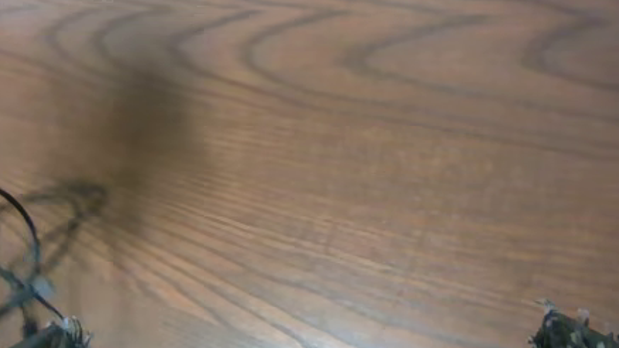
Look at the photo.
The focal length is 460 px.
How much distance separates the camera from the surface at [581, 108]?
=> 12.5 inches
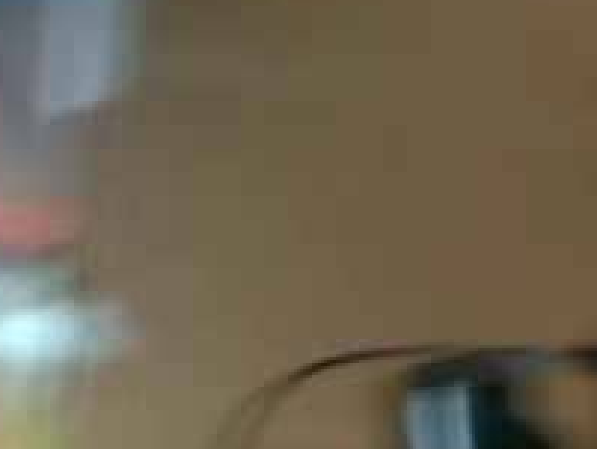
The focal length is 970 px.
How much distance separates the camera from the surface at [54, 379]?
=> 42.8 inches
